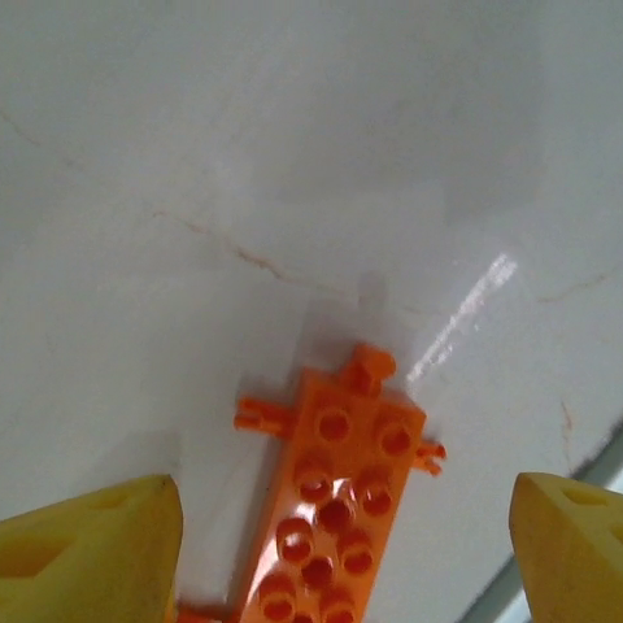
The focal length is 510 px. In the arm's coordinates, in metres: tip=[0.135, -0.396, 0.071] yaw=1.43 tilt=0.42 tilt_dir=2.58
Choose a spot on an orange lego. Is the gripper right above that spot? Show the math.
Orange lego: pixel (334, 500)
Going straight down, the gripper lands at: (322, 447)
Offset right in the image ≈ 0.003 m
Offset up in the image ≈ -0.015 m
Image right, in the arm's axes = (cos(yaw), sin(yaw)) = (cos(1.43), sin(1.43)) = (0.140, 0.990)
Image up, in the arm's axes = (-sin(yaw), cos(yaw)) = (-0.990, 0.140)
Move = offset right × image right + offset up × image up = 0.003 × (0.140, 0.990) + (-0.015) × (-0.990, 0.140) = (0.015, 0.001) m
Target = tip + move = (0.135, -0.396) + (0.015, 0.001) = (0.150, -0.395) m
Distance to move = √(0.015² + 0.001²) = 0.015 m
Lined up (within 0.02 m)? 0.015 < 0.02, so yes
